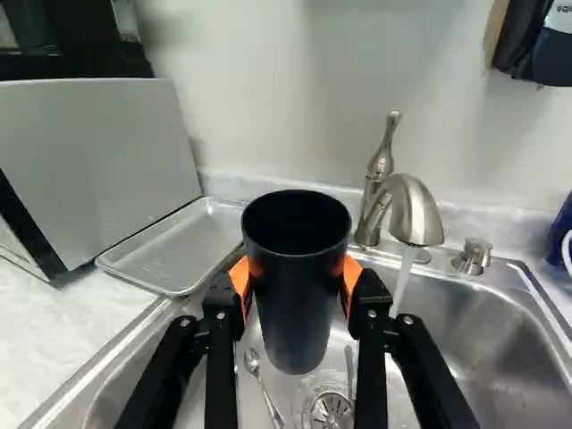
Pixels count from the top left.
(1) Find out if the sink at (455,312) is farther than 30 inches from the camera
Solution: nope
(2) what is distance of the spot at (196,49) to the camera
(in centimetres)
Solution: 49.8 centimetres.
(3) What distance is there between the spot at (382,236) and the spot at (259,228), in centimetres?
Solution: ~39.7 centimetres
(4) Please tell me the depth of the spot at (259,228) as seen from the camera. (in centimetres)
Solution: Roughly 18.3 centimetres.
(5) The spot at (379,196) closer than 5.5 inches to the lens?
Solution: nope
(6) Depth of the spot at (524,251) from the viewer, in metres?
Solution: The camera is 0.438 metres from the spot at (524,251).
